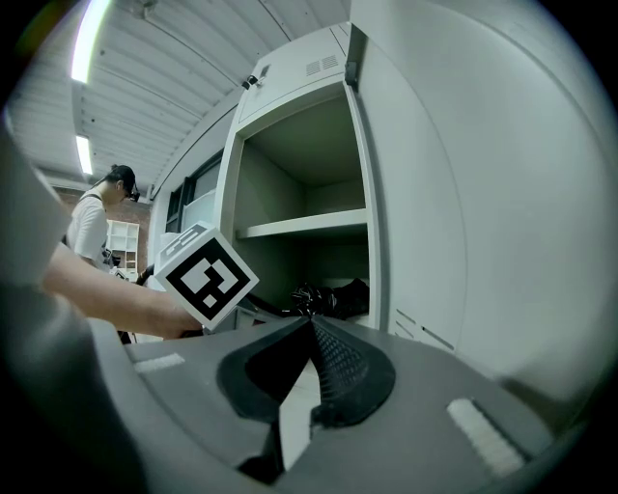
- farther from viewpoint the spot at pixel <320, 331> vs the spot at pixel <374, 212>: the spot at pixel <374, 212>
- farther from viewpoint the spot at pixel <238, 150> vs the spot at pixel <247, 193>: the spot at pixel <247, 193>
- farther from viewpoint the spot at pixel <184, 177> vs the spot at pixel <322, 252>: the spot at pixel <184, 177>
- the spot at pixel <248, 128> observed depth: 9.5 inches
- the spot at pixel <247, 193> distance from the spot at pixel <322, 252>: 13.5 inches
